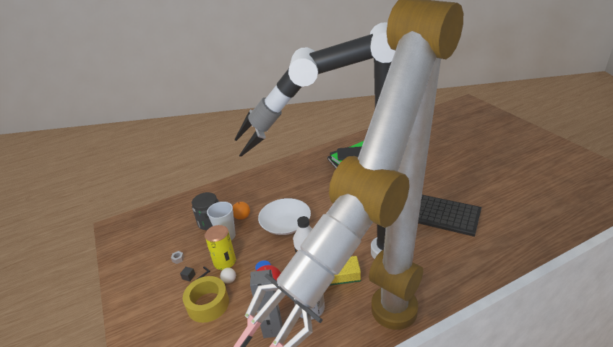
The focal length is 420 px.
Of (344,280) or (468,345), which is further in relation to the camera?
(344,280)

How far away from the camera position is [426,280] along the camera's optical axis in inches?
44.03

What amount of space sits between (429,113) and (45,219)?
8.236 ft

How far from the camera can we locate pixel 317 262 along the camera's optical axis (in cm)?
60.3

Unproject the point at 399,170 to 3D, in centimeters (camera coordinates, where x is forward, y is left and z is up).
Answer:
(80.3, -17.7, 0.5)

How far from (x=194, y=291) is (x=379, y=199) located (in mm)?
710

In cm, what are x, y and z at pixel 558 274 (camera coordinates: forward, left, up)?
(89.6, -53.7, -21.5)

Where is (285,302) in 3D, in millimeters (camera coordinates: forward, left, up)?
(1101, 56, -338)

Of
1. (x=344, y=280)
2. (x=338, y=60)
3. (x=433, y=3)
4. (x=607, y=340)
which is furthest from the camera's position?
(x=607, y=340)

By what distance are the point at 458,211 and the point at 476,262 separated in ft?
0.634

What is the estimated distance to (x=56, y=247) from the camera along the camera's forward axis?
2.274m

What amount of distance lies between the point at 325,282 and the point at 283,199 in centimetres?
79.5

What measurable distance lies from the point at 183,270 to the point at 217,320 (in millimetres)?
193

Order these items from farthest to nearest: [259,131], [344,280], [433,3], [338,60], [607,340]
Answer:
[607,340] → [344,280] → [259,131] → [338,60] → [433,3]

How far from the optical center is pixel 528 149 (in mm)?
1566

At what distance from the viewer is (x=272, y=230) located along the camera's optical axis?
132.2 cm

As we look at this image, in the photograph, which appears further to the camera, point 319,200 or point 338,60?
point 319,200

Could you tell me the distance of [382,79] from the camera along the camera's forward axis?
2.896ft

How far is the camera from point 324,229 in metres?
0.616

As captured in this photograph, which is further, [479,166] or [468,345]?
[479,166]

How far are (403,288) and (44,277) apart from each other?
1943mm

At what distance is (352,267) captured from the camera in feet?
3.692

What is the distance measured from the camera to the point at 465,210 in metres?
1.299
